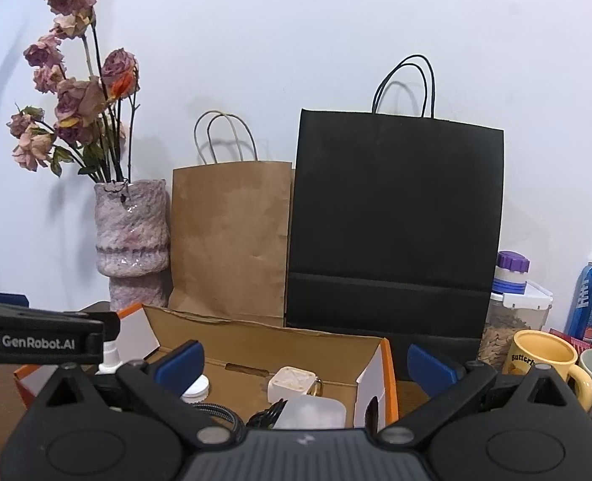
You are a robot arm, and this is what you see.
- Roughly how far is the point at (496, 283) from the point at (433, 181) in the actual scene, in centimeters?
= 15.6
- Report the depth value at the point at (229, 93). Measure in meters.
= 0.485
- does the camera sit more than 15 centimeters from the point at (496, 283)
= yep
